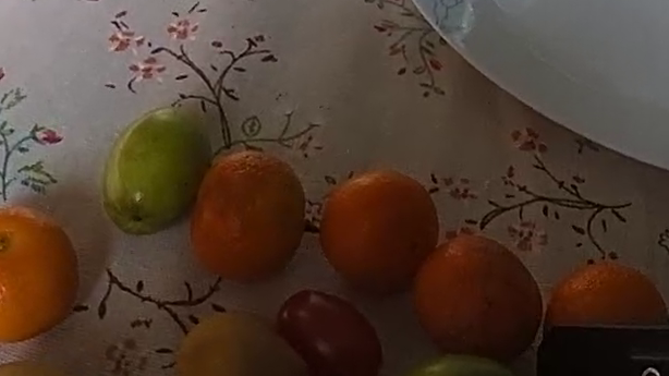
The green fruit at [159, 159] lies, in relation to the orange at [377, 218], on the left side of it in the image.
The answer for where the orange at [377, 218] is vertically in the image relative to the green fruit at [159, 159] is down.
